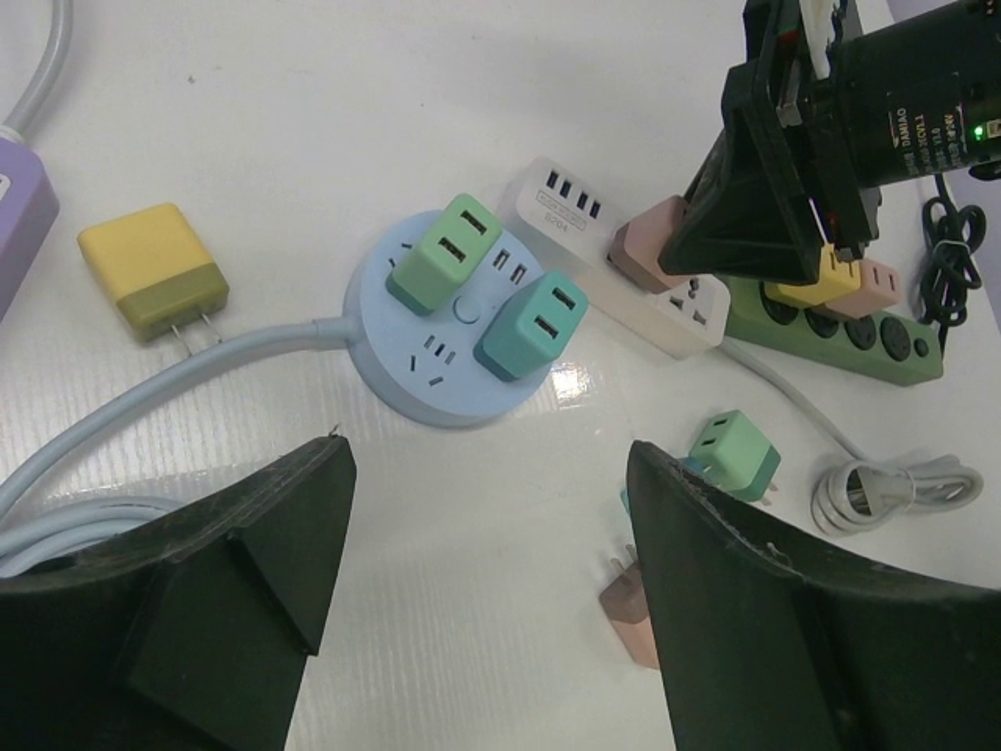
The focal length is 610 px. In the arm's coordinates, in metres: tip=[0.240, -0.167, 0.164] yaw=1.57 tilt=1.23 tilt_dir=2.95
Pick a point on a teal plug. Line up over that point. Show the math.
Teal plug: pixel (537, 321)
Going straight down, the gripper lands at: (341, 499)
Error right in the picture ~ 0.063 m
Error up in the picture ~ 0.075 m
Picture right, in the arm's axes = (cos(yaw), sin(yaw)) = (cos(1.57), sin(1.57)) = (0.001, 1.000)
Picture up, in the arm's axes = (-sin(yaw), cos(yaw)) = (-1.000, 0.001)
Move = error right * picture right + error up * picture up = 0.063 * (0.001, 1.000) + 0.075 * (-1.000, 0.001) = (-0.075, 0.063) m
New position = tip + move = (0.240, -0.167) + (-0.075, 0.063) = (0.165, -0.104) m
Length of the move = sqrt((-0.075)**2 + 0.063**2) = 0.098 m
Lined up to begin with (within 0.02 m)? 0.098 >= 0.02, so no
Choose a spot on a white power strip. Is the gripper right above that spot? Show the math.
White power strip: pixel (551, 210)
Going straight down, the gripper lands at: (341, 499)
Error right in the picture ~ 0.094 m
Error up in the picture ~ 0.161 m
Picture right, in the arm's axes = (cos(yaw), sin(yaw)) = (cos(1.57), sin(1.57)) = (0.001, 1.000)
Picture up, in the arm's axes = (-sin(yaw), cos(yaw)) = (-1.000, 0.001)
Move = error right * picture right + error up * picture up = 0.094 * (0.001, 1.000) + 0.161 * (-1.000, 0.001) = (-0.161, 0.094) m
New position = tip + move = (0.240, -0.167) + (-0.161, 0.094) = (0.079, -0.073) m
Length of the move = sqrt((-0.161)**2 + 0.094**2) = 0.186 m
Lined up (within 0.02 m)? 0.186 >= 0.02, so no
